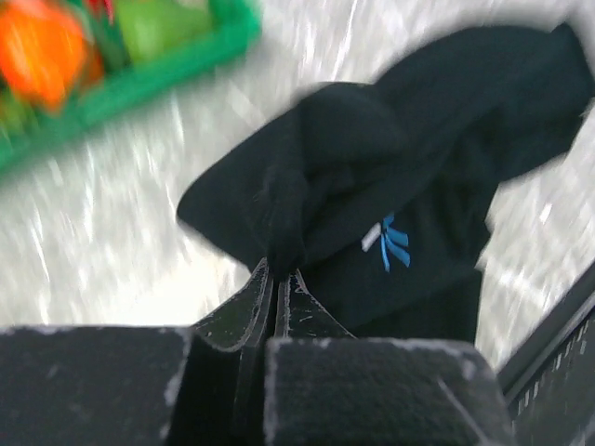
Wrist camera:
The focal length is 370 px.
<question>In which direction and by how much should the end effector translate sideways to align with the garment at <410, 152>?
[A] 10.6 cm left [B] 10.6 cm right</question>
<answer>[B] 10.6 cm right</answer>
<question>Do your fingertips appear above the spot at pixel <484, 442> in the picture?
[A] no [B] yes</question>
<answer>[B] yes</answer>
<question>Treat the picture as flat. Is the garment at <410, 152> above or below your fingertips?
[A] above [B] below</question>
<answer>[A] above</answer>
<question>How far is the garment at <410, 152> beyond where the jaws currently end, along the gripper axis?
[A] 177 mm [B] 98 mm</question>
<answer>[A] 177 mm</answer>
